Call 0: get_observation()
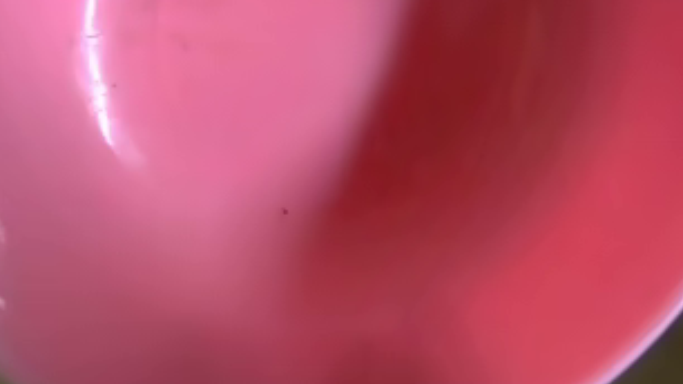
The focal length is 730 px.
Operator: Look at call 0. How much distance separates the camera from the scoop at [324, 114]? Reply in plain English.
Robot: Estimated at 8.9 cm.
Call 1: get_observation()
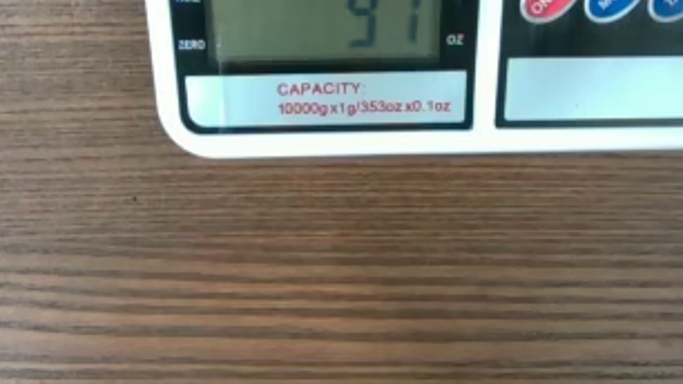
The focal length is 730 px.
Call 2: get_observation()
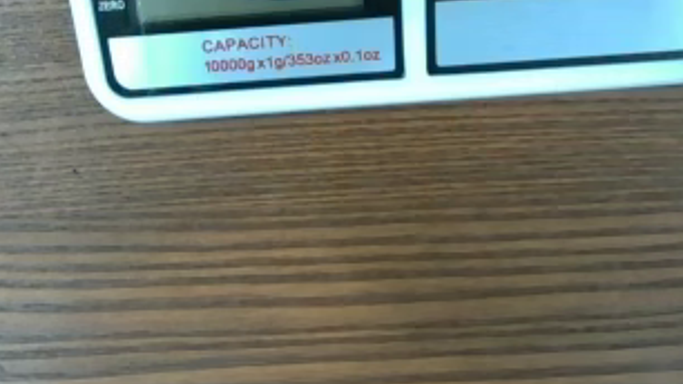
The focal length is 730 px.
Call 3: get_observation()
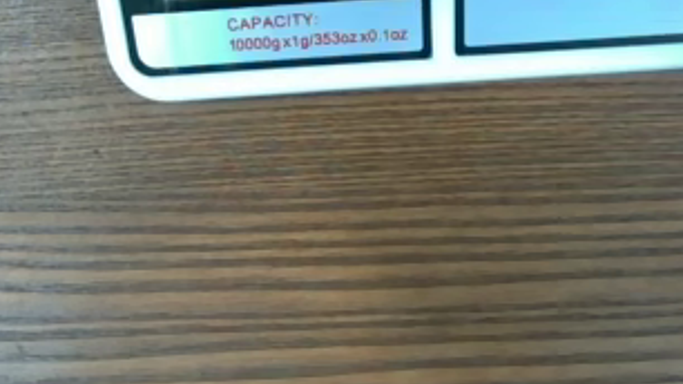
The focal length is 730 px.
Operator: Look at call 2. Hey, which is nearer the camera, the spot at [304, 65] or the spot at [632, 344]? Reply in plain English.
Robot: That's the spot at [304, 65].
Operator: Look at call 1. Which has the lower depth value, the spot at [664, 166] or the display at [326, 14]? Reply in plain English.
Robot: The display at [326, 14] is in front.
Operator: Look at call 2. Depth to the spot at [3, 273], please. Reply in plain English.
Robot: That's 19.7 cm.
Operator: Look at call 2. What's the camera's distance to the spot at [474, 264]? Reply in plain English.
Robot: 19.7 cm, roughly.
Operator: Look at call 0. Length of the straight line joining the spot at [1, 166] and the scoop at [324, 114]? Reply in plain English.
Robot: Straight line: 3.7 cm.
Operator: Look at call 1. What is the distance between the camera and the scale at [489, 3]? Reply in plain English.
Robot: The camera is 15.9 cm from the scale at [489, 3].
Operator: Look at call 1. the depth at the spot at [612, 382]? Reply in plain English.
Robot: The depth is 20.9 cm.
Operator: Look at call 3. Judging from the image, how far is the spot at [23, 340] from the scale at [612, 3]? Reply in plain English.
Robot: Straight line: 17.7 cm.
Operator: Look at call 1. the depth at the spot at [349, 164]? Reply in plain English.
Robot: Around 18.9 cm.
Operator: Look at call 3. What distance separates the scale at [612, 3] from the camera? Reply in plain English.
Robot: Estimated at 16.0 cm.
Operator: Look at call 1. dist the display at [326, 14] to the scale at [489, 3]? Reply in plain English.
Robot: approx 3.6 cm
